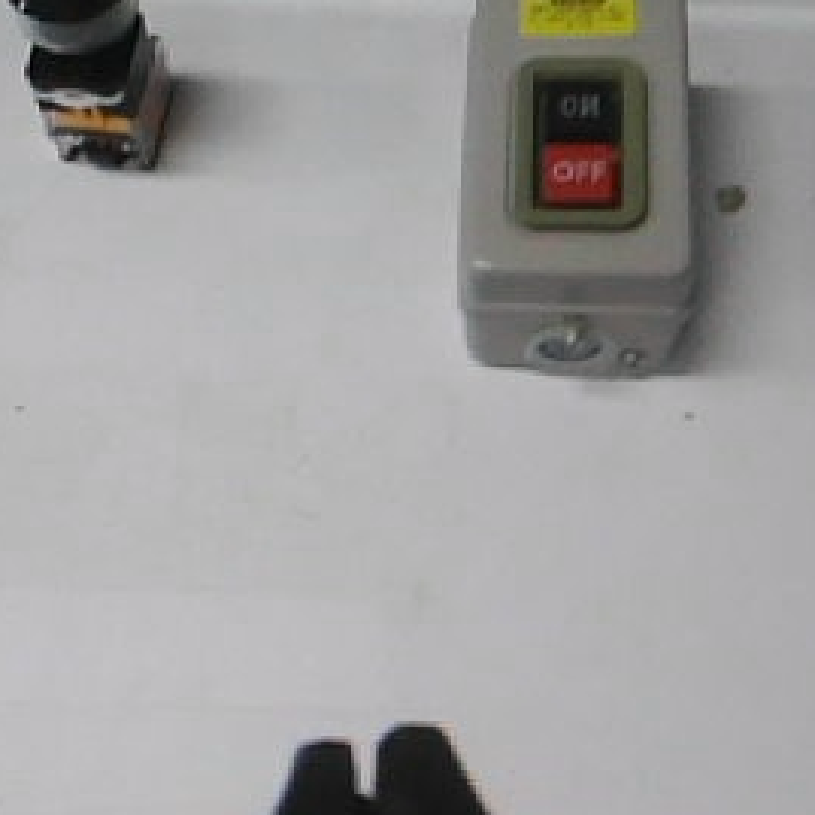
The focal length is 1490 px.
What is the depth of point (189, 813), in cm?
35.8
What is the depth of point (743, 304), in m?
0.413
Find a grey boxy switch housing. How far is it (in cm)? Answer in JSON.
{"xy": [574, 222], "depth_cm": 36.6}
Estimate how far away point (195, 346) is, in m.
0.417
